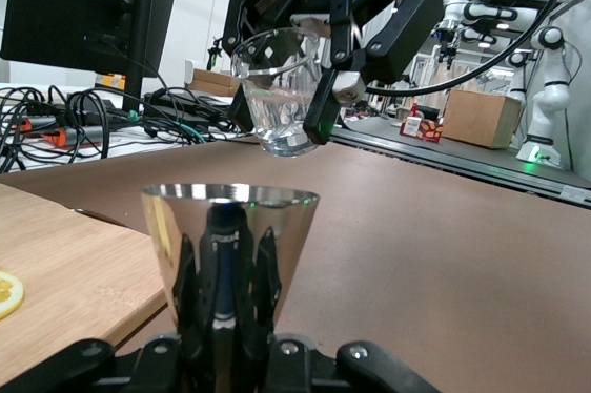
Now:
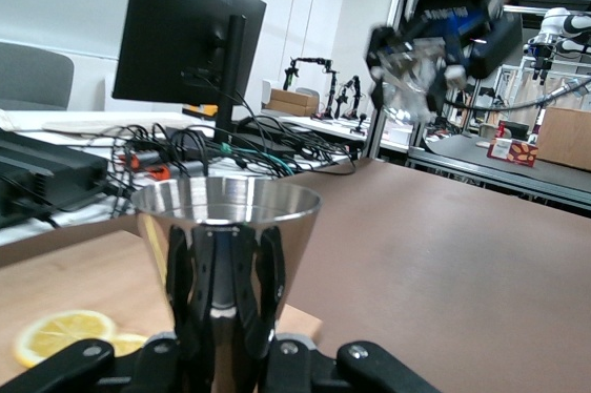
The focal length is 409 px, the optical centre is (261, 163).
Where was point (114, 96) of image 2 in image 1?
[2, 56]
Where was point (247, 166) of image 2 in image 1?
[157, 134]
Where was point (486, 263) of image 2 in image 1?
[380, 213]
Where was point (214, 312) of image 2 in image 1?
moved
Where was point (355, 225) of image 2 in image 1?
[260, 183]
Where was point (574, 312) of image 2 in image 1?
[450, 248]
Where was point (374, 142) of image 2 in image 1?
hidden
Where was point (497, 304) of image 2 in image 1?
[384, 244]
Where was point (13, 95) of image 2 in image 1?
out of view
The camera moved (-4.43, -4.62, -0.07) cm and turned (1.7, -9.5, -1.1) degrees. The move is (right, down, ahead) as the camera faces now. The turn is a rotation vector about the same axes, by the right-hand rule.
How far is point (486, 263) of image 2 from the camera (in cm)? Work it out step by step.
In image 1: (380, 213)
Lens distortion: small
With the camera's turn undone = (380, 213) rotated by (-1.7, 9.5, 1.1) degrees = (458, 232)
Disparity in y = 232 - 263 = -31 px
Pixels from centre = 232 - 163 = 69 px
Depth = (focal length * move down - pixels from centre * move ahead) / disparity = (409 * (-4.62) - 69 * (-0.07)) / (-31) = (-1889.58 - (-4.83)) / (-31) = -1884.75 / (-31) = 60.8 cm
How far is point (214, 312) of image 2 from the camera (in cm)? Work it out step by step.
In image 1: it moved, so can't triangulate
Estimated depth: about 8.9 cm
